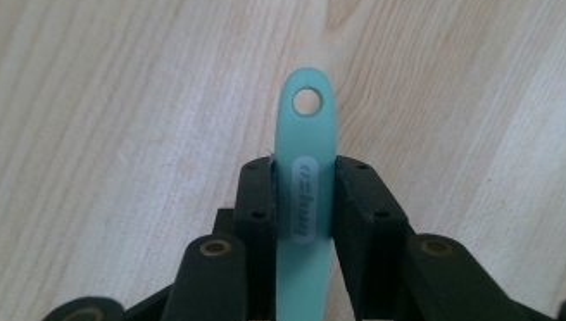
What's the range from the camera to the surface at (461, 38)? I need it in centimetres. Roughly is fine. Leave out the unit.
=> 14
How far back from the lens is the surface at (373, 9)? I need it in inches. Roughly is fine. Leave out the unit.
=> 6
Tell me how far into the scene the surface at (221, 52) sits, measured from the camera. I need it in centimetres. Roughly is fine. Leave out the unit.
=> 14
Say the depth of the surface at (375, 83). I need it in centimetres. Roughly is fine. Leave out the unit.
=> 14
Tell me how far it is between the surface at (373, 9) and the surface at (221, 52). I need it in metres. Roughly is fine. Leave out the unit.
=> 0.06
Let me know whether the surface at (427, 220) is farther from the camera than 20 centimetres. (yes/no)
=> No
